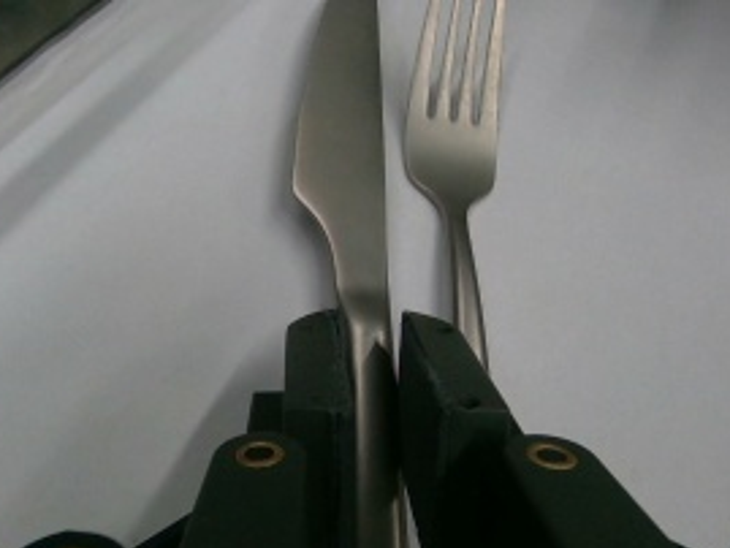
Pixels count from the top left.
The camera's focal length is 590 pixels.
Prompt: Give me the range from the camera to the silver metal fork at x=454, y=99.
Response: Approximately 15.3 cm.

